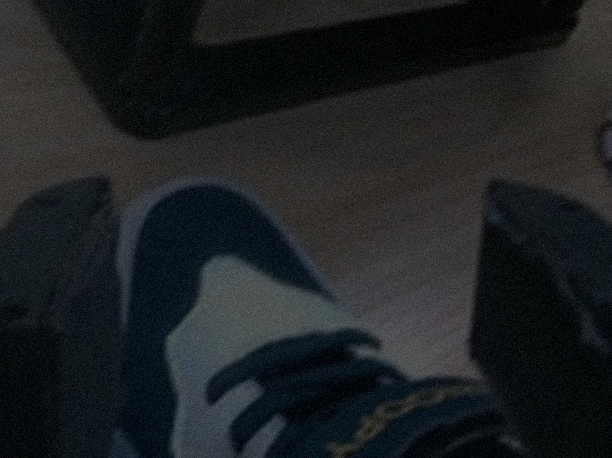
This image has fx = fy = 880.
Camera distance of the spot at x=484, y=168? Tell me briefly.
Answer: Estimated at 0.370 meters.
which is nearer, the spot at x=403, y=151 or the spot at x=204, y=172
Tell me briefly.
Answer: The spot at x=204, y=172, by the look of it.
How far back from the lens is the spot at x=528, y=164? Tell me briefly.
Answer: Around 0.383 meters.
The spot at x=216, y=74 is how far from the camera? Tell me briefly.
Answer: It's roughly 0.321 meters from the lens.
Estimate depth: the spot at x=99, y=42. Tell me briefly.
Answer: It's roughly 0.306 meters from the lens.
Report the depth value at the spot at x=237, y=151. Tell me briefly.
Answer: It's roughly 0.318 meters from the lens.
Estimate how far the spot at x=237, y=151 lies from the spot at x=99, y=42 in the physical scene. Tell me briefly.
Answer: Close to 0.062 meters.
